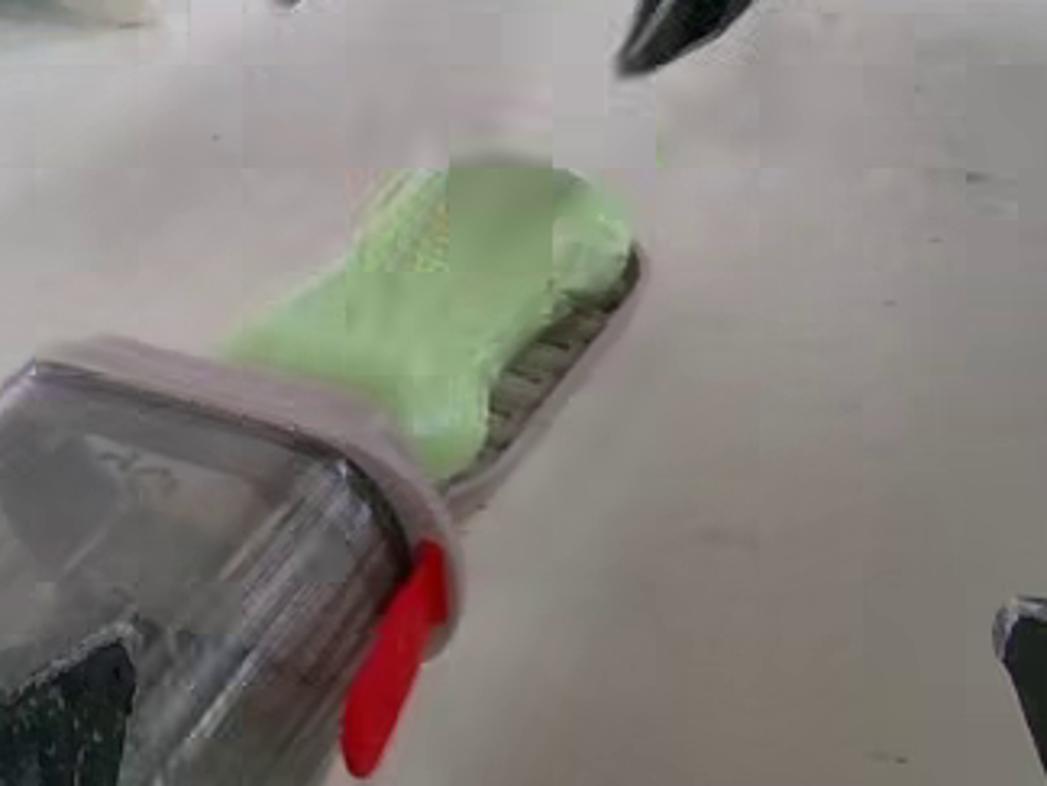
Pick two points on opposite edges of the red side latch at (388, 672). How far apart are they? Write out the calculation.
Actual size ≈ 3.0 cm
Endpoints: (347, 765), (442, 552)
Size in pixels = √((442 − 347)² + (765 − 552)²) = 233 px
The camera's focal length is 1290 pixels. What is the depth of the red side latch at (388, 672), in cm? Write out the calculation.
Depth = focal length × actual size ÷ size in pixels = 1290 × 3.0 ÷ 233 = 16.6 cm
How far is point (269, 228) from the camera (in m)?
0.285
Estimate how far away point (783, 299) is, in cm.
25.0
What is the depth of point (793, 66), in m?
0.326
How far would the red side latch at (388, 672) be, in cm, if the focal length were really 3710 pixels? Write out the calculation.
Depth = focal length × actual size ÷ size in pixels = 3710 × 3.0 ÷ 233 = 47.8 cm
